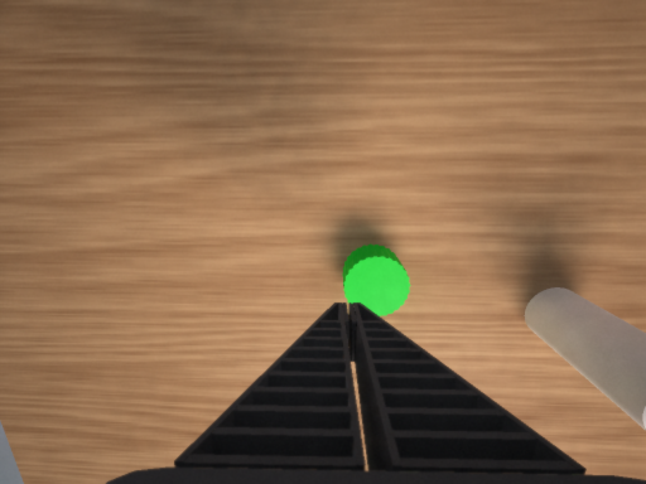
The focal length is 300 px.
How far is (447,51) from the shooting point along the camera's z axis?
0.527ft

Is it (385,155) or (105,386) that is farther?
(105,386)

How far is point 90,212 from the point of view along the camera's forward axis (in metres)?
0.193

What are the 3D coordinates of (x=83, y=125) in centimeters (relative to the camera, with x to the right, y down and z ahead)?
(-14.4, -7.0, 17.9)

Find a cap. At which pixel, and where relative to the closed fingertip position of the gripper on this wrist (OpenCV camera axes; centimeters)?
(375, 279), offset (2.0, -1.3, 4.3)

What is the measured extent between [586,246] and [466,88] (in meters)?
0.125

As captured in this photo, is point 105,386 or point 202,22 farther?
point 105,386

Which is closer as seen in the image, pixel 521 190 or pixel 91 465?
pixel 521 190

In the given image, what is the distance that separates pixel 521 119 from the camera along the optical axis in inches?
6.62

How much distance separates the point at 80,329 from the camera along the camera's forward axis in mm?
218

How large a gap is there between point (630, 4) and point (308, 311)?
245mm

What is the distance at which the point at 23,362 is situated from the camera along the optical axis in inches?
8.98

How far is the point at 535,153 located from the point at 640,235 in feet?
0.285

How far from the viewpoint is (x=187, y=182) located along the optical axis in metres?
0.185

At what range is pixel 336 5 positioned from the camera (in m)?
0.157

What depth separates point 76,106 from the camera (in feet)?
0.577

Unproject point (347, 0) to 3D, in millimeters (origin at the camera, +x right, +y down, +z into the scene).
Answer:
(13, -127, 156)

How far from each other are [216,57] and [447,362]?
24.6 centimetres

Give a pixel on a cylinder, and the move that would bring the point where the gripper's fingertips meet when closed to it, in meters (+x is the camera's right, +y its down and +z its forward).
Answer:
(594,345), offset (0.125, 0.018, 0.020)
